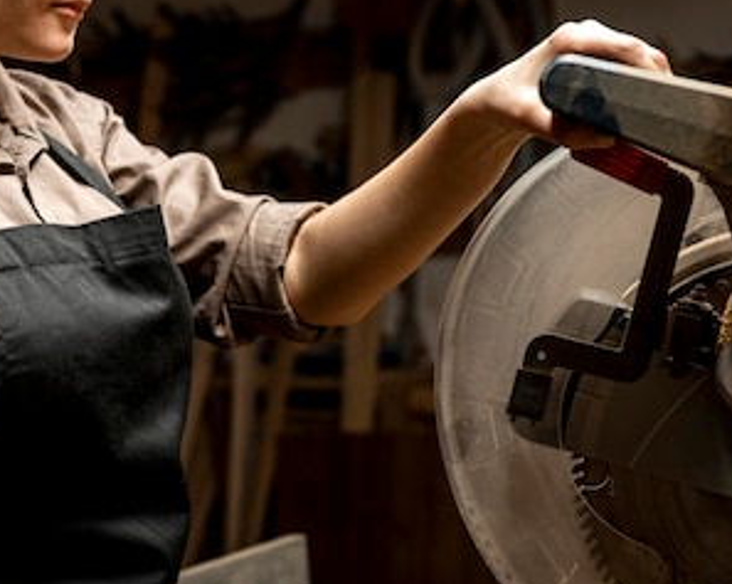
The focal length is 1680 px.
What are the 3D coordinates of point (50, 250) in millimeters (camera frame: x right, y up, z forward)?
(-276, 37, 1472)

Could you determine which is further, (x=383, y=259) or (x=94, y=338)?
(x=383, y=259)

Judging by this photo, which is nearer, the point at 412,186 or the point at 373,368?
the point at 412,186

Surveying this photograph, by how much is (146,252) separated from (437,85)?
8.72 ft

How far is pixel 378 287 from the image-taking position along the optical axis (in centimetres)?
176

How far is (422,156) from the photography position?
65.8 inches

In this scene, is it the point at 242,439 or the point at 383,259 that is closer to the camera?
the point at 383,259

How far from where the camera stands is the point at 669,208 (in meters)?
1.39

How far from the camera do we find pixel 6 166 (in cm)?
156

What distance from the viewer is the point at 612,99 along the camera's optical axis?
1313 millimetres

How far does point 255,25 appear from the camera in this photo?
15.0ft

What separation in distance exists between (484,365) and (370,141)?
2721 millimetres

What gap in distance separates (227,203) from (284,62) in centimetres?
276

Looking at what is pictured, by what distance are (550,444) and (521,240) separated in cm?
20

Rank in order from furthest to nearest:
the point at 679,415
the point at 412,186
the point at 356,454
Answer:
the point at 356,454
the point at 412,186
the point at 679,415

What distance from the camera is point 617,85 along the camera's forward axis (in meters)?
1.31

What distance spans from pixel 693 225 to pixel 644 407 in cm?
18

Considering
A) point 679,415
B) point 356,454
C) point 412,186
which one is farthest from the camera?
point 356,454

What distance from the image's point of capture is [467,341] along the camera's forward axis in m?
1.55

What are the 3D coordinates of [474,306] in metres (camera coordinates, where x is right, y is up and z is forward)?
(0.10, -0.01, 1.55)

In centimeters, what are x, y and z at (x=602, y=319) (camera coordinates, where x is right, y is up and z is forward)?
(21, -2, 147)

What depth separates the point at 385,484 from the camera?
4.03 metres

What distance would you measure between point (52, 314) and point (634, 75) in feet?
1.72
